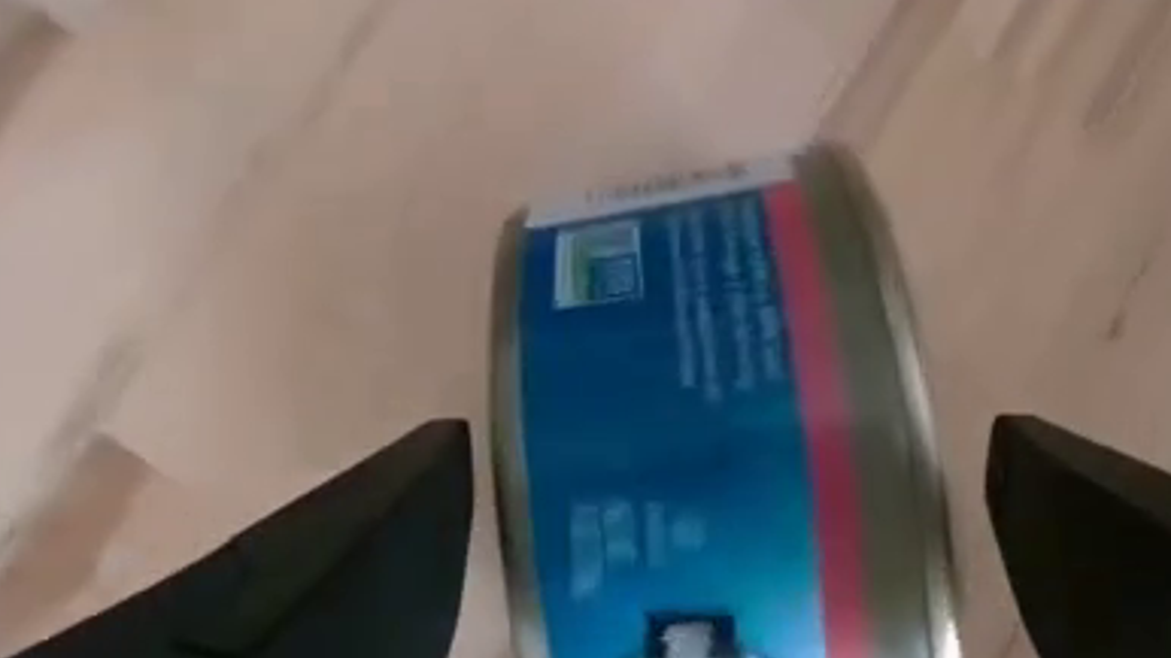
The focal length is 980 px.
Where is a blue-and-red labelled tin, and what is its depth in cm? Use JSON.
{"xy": [729, 559], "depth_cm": 9.5}
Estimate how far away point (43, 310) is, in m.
0.17
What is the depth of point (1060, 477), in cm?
8.9
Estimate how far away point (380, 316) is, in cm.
17.7
